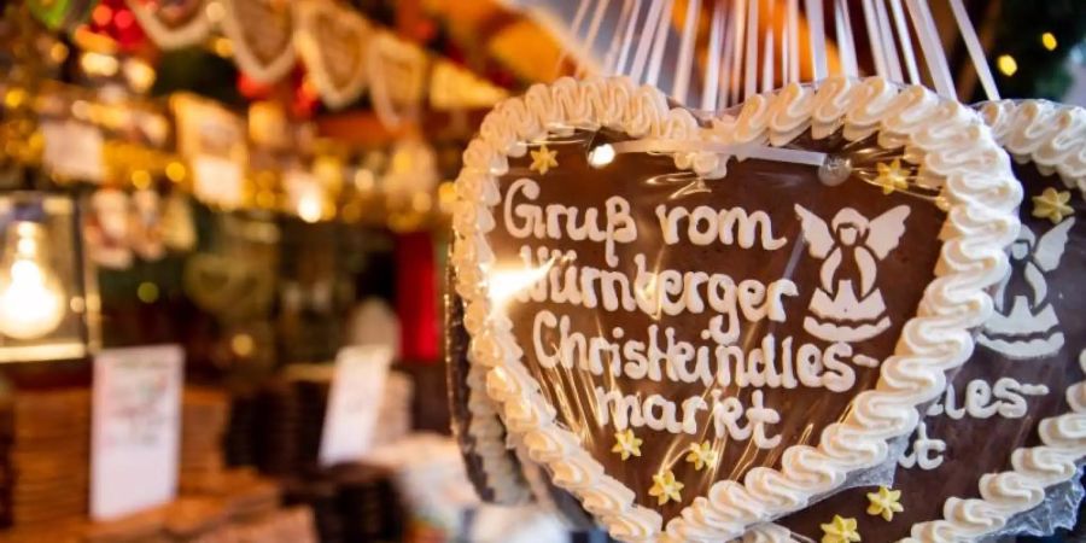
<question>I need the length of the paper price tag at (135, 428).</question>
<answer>0.17 m</answer>
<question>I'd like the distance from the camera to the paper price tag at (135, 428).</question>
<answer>1.43 m</answer>
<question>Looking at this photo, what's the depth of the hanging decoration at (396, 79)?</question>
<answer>2.04 m</answer>
